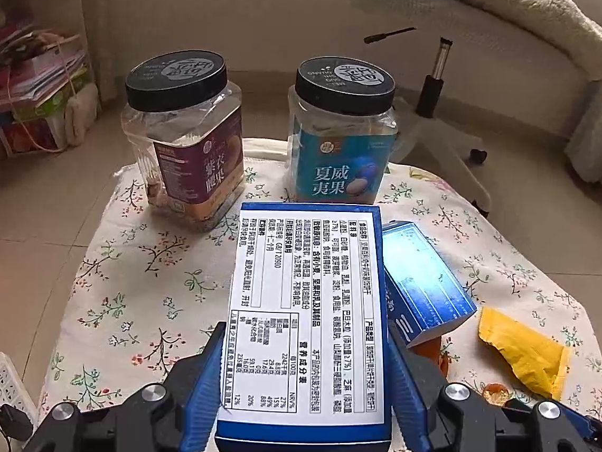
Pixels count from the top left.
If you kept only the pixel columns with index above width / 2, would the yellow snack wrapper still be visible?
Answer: Yes
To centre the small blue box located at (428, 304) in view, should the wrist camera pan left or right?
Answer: Right
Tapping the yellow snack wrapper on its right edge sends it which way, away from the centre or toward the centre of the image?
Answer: Toward the centre
